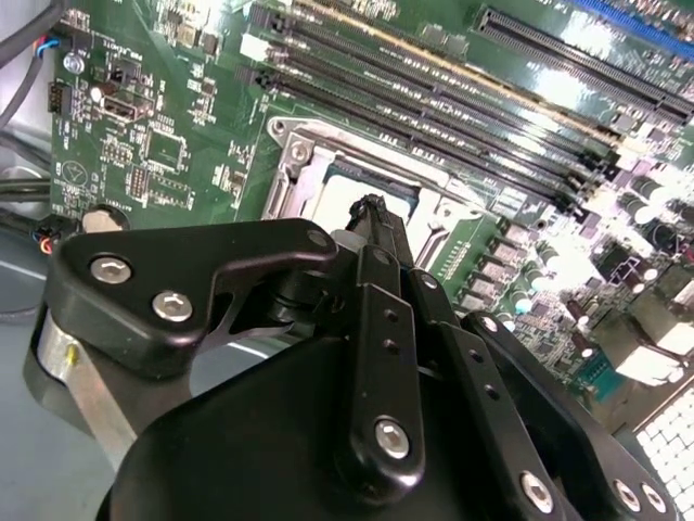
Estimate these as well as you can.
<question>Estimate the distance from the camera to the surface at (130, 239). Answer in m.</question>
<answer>0.082 metres</answer>
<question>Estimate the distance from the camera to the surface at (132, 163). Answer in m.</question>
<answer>0.200 metres</answer>
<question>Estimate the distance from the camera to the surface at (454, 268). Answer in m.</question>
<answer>0.215 metres</answer>
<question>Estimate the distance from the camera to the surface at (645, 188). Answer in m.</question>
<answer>0.185 metres</answer>
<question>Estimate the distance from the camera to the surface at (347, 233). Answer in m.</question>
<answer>0.139 metres</answer>
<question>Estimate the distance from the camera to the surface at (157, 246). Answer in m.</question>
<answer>0.084 metres</answer>
